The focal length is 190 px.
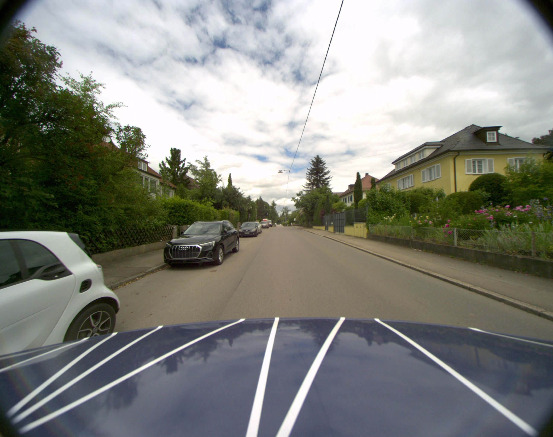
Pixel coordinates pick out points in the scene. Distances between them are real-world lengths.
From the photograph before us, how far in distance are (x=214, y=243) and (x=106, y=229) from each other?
167 inches

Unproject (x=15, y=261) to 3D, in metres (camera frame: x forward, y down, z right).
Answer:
(1.82, 0.38, -2.45)

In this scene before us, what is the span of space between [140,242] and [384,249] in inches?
443

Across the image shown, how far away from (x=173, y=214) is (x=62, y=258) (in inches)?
464

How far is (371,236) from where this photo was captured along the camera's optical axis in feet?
40.6

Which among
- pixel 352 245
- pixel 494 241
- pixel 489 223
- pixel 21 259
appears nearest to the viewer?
pixel 21 259

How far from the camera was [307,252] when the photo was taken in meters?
9.49

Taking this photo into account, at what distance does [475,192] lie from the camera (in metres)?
13.7

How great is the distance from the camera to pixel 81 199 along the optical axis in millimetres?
5856

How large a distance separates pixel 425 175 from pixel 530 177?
9.78 metres

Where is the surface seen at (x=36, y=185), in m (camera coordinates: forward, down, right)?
(4.79, -0.85, -5.95)

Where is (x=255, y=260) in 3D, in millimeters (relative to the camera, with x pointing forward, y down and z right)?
(8068, 1655, -906)

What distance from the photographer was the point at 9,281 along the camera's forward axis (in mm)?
1753

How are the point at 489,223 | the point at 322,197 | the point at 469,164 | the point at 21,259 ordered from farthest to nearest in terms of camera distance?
1. the point at 322,197
2. the point at 469,164
3. the point at 489,223
4. the point at 21,259

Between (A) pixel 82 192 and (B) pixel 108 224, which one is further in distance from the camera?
(B) pixel 108 224

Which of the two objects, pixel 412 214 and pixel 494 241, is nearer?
pixel 494 241

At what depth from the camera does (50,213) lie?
5.67 metres

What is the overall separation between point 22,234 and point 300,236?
51.3ft

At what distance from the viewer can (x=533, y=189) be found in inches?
435

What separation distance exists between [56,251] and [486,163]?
27.0 meters

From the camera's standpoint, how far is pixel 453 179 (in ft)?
57.9

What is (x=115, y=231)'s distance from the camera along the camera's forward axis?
7505 millimetres

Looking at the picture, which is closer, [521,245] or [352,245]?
[521,245]
